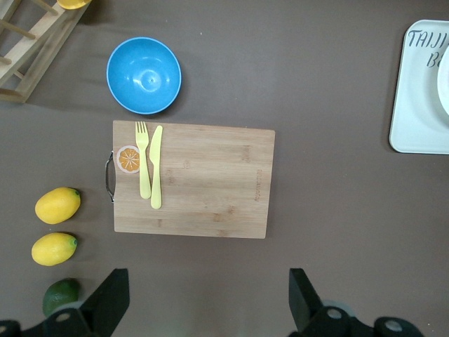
How wide is the orange, so I know how far to open the claw? Approximately 5 cm.
Could you work out the distance between the white glossy plate at x=419, y=122 and the orange at x=127, y=161? Approximately 63 cm.
Report the depth value at the white glossy plate at x=419, y=122. Approximately 58 cm.
